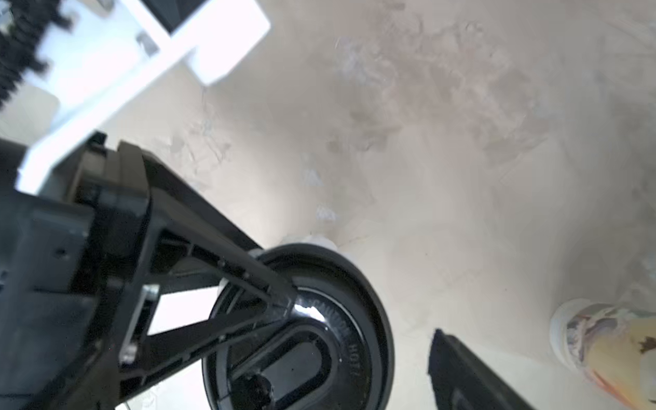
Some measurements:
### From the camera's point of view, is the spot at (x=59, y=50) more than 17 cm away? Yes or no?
no

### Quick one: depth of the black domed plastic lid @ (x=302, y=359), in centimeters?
15.9

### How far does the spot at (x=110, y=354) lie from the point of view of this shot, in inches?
3.5

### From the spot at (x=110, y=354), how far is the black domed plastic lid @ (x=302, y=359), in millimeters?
88

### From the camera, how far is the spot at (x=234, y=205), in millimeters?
345

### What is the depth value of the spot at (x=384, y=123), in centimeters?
36.5

